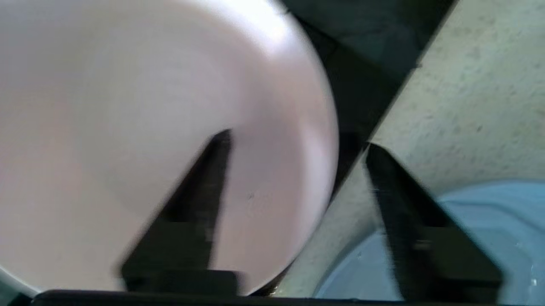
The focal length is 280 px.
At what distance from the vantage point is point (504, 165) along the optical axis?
0.481 feet

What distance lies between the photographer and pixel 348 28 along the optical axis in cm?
12.0

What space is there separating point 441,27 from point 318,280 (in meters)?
0.142

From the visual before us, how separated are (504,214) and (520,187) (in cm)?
1.9

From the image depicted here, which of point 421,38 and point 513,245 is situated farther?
point 513,245

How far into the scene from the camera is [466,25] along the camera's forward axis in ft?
0.416

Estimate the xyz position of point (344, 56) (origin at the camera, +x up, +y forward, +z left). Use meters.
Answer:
(0.045, 0.123, -0.032)

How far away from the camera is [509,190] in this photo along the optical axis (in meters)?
0.148

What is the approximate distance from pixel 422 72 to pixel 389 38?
0.076ft

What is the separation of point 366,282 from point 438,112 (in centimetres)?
9.9

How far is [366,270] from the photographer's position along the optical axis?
0.153 metres

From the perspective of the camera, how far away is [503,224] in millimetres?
160

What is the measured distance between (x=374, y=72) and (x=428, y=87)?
0.029 m

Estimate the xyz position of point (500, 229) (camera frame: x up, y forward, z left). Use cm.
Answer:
(-4.3, 16.0, -13.4)

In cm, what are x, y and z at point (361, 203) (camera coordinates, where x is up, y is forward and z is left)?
(-2.5, 14.7, -4.7)

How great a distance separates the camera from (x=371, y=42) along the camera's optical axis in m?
0.122

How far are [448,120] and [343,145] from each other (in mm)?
56

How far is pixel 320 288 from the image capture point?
151mm

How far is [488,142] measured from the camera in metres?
0.144
